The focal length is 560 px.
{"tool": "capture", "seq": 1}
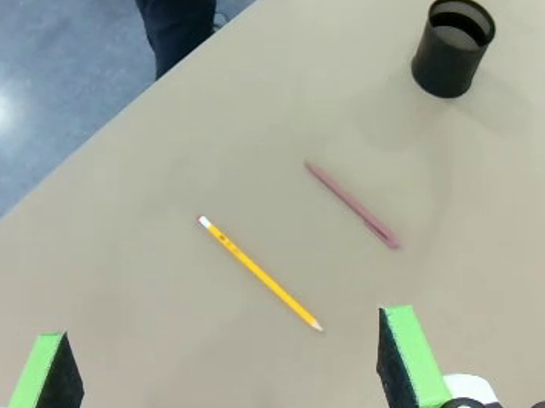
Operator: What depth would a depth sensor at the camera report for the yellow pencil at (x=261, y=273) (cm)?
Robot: I'd say 58.6 cm.
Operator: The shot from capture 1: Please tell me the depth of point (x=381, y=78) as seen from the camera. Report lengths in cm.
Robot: About 68.5 cm from the camera.
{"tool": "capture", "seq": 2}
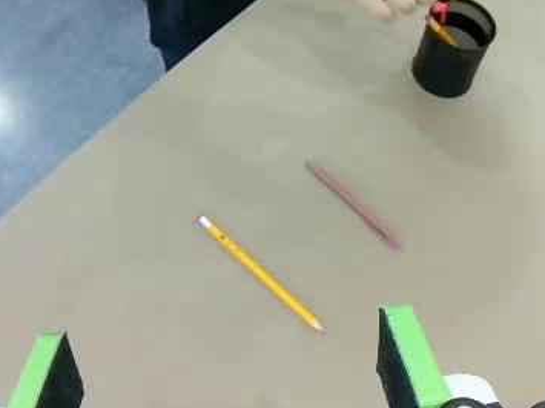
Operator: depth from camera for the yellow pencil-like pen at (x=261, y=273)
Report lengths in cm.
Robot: 58.6 cm, roughly.
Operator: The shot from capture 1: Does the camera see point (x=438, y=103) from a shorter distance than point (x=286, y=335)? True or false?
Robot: False.
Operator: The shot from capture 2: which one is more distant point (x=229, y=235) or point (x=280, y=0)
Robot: Probably point (x=280, y=0).
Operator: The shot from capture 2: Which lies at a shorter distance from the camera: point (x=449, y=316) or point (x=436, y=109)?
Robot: Pretty sure it's point (x=449, y=316).
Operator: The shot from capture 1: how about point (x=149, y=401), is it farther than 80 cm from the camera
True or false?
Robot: False.
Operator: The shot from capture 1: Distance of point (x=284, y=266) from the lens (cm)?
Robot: 59.5 cm from the camera.
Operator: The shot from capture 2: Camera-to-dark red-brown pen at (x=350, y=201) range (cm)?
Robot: The dark red-brown pen at (x=350, y=201) sits about 62.1 cm away.
